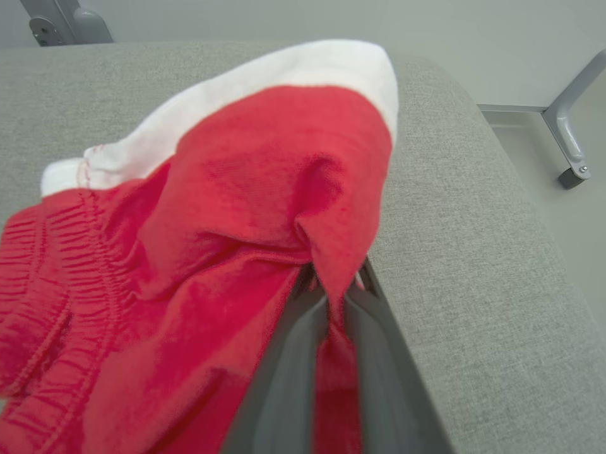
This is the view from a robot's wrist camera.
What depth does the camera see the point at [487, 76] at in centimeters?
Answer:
Close to 56.7 cm.
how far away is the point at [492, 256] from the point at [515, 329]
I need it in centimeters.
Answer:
About 4.3 cm, straight-line.
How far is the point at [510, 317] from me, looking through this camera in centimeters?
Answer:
Approximately 16.5 cm.
